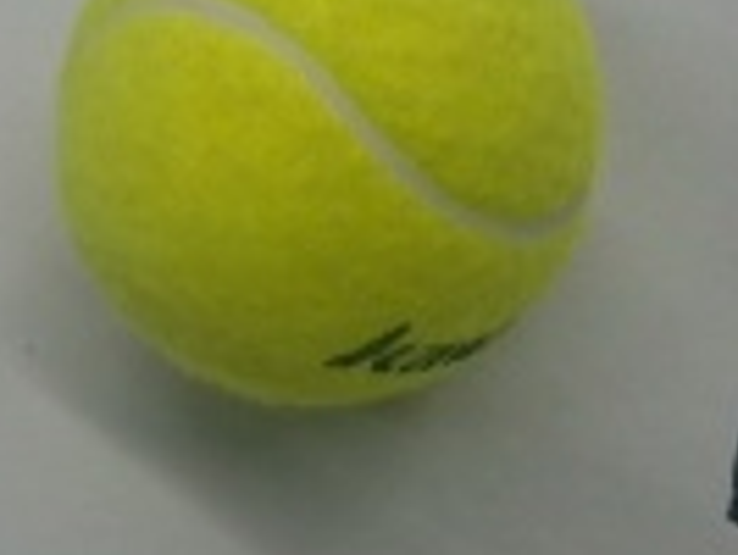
Depth to the tennis ball located at column 330, row 130, please. In cm, please. Leave out the unit.

12

Who's farther from the camera here, the point at column 579, row 369 or the point at column 452, row 158?

point at column 579, row 369

Is the distance from the camera to the point at column 696, row 41 smaller than the distance from the camera to the point at column 435, row 308? (yes/no)

no

Calculate the distance from the point at column 435, row 308 to the tennis ball located at column 330, row 130. In cm, please. Leave out the unit.

2

What distance is the point at column 180, row 502 from the camera at? In cm, please. Leave out the unit.

17

